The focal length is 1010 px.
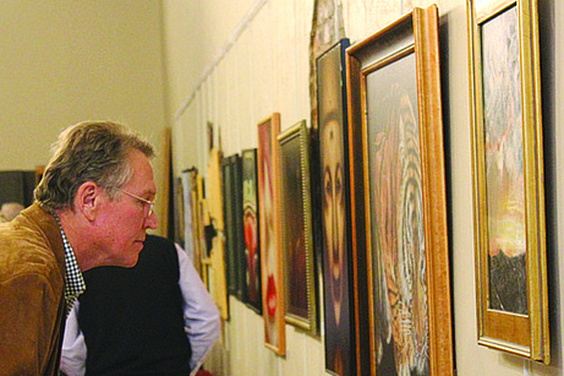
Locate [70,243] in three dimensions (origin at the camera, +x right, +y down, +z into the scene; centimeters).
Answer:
(-55, 14, 258)

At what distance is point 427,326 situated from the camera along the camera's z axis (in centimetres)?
257

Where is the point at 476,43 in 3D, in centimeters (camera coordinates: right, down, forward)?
(41, -31, 219)

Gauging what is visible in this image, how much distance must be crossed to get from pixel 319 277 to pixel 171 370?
1.30 meters

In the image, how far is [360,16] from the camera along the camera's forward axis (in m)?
3.31

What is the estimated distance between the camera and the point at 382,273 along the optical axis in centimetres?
297

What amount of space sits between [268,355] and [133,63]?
1032 cm

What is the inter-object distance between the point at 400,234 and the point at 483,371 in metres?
0.56

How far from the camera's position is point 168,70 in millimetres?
13729

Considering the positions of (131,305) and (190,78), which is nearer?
(131,305)

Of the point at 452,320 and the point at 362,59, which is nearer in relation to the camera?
the point at 452,320

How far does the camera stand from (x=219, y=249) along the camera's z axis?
727cm

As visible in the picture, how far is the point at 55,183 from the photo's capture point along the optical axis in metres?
2.59

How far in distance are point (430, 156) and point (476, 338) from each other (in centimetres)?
46

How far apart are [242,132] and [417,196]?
3.47m

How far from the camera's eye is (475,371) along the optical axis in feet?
7.78

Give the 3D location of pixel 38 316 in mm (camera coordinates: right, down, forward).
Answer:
(-546, 288, 2232)

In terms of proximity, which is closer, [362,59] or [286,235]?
[362,59]

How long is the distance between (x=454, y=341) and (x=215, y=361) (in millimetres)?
6203

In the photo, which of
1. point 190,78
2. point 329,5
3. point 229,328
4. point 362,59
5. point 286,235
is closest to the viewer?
point 362,59

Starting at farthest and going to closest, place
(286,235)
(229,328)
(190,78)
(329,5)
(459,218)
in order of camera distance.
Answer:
(190,78) > (229,328) > (286,235) > (329,5) > (459,218)

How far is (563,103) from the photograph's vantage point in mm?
1876

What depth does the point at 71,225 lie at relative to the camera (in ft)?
8.47
